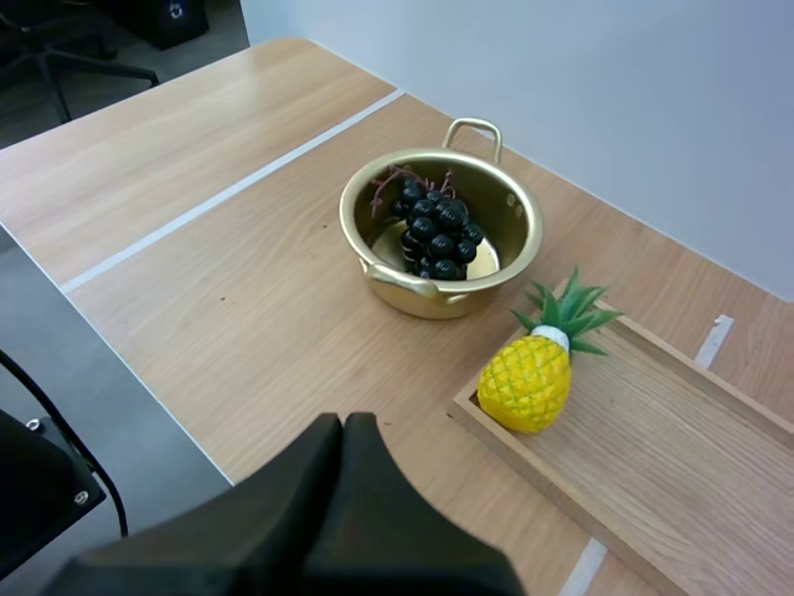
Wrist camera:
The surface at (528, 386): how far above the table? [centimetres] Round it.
7 cm.
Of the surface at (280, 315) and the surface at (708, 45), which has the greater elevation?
The surface at (708, 45).
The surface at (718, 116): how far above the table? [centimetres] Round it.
13 cm.
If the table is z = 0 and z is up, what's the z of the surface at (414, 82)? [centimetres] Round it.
2 cm.
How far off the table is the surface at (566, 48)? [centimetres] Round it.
13 cm.
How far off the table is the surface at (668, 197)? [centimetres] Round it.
4 cm.
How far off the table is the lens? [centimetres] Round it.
34 cm.
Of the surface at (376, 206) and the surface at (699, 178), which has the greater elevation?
The surface at (699, 178).
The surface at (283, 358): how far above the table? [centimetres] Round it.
0 cm.
